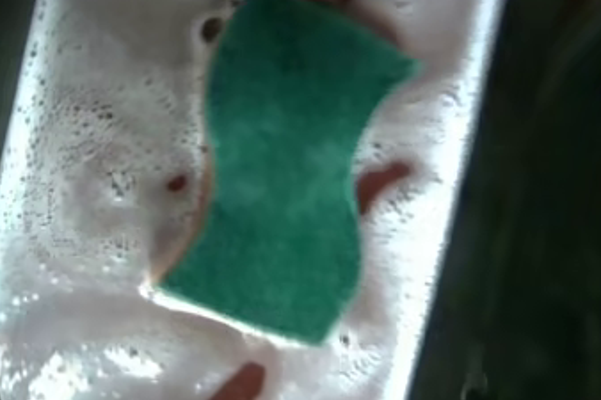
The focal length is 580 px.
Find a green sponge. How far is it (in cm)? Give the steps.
Position in the image: (306, 72)
Edge pixels: (244, 322), (328, 10)
Size in pixels = √((328 - 244)² + (322 - 10)²) = 323 px
Actual size ≈ 11.3 cm
Depth = focal length × actual size / size in pixels = 580 × 11.3 / 323 = 20.3 cm
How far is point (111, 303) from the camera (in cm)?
21.8
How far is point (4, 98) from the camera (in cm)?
20.2
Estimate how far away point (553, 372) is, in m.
0.260
